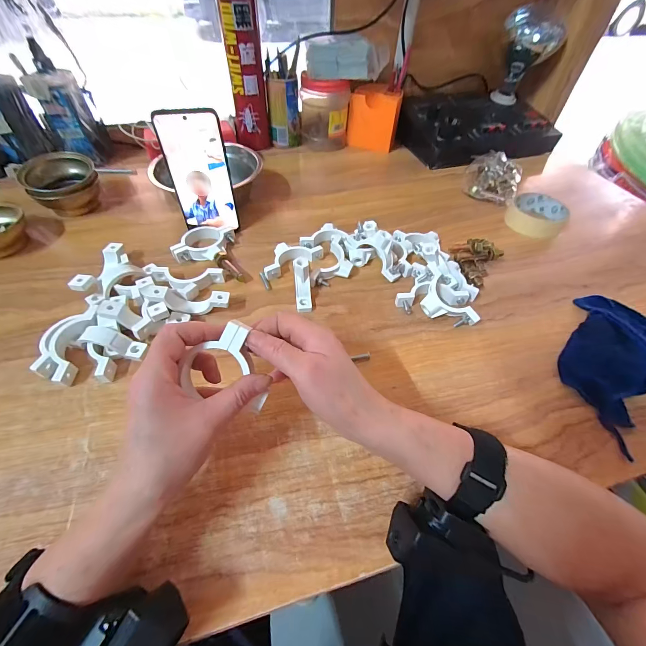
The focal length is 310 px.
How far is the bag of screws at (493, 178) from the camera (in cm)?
57.3
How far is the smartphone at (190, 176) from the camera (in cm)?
41.5
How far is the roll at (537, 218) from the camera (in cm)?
50.6
